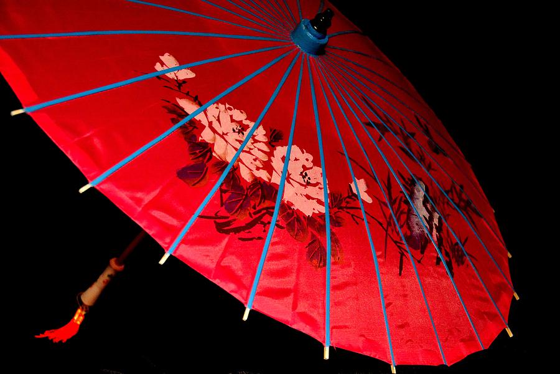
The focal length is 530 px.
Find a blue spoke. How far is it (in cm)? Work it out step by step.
Pixel: (361, 207)
Edge pixels: (321, 68), (393, 364)
Size in the image = sqrt((393 - 321)^2 + (364 - 68)^2) = 305 px
Physical size ≈ 32.8 cm
Distance = focal length * physical size / size in the image = 530 * 32.8 / 305 = 57.0 cm
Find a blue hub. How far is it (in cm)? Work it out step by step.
Pixel: (309, 38)
Edge pixels: (295, 27), (324, 51)
Size in the image = sqrt((324 - 295)^2 + (51 - 27)^2) = 38 px
Physical size ≈ 4.3 cm
Distance = focal length * physical size / size in the image = 530 * 4.3 / 38 = 60.0 cm
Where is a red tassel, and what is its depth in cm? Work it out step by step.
Pixel: (66, 328)
Edge pixels: (35, 337), (85, 313)
Size in the image = sqrt((85 - 35)^2 + (337 - 313)^2) = 55 px
Physical size ≈ 6.9 cm
Distance = focal length * physical size / size in the image = 530 * 6.9 / 55 = 66.5 cm
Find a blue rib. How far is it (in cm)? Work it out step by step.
Pixel: (391, 211)
Edge pixels: (322, 64), (446, 363)
Size in the image = sqrt((446 - 322)^2 + (363 - 64)^2) = 324 px
Physical size ≈ 37.1 cm
Distance = focal length * physical size / size in the image = 530 * 37.1 / 324 = 60.7 cm
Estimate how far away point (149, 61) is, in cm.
54.8
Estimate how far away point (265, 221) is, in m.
0.530
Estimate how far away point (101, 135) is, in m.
0.490
